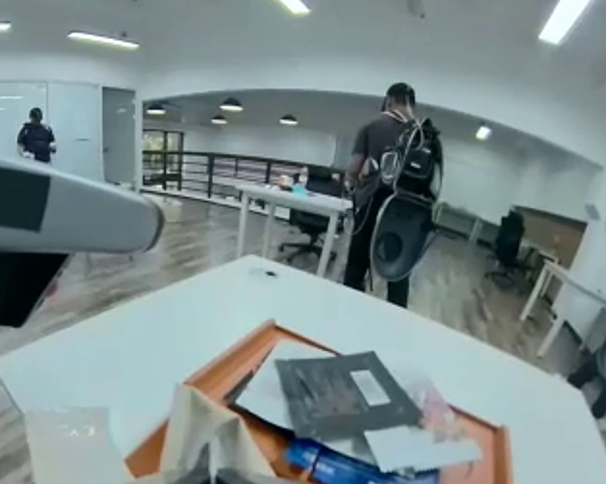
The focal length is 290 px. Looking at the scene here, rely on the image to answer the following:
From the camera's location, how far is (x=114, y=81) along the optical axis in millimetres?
4787

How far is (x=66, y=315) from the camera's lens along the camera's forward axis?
143.3 cm

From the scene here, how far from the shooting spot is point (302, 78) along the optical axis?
440.8 cm

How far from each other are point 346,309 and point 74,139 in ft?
19.355

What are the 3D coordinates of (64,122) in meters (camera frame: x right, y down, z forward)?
(-3.917, -2.417, 4.099)

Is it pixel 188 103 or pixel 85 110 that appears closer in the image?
pixel 85 110

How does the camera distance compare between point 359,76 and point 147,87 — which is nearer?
point 359,76

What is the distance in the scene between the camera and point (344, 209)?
215.2 cm

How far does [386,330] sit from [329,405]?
0.345m

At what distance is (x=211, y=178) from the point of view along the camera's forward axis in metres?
5.369

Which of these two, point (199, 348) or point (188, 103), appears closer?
point (199, 348)

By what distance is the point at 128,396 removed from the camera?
0.225 m

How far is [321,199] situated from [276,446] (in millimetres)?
2281

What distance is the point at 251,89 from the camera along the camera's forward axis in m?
4.681

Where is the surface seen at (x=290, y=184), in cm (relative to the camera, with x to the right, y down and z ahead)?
(-9.5, -48.3, 252.4)

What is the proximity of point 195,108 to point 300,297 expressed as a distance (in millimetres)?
6049

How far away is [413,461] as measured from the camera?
0.139 m
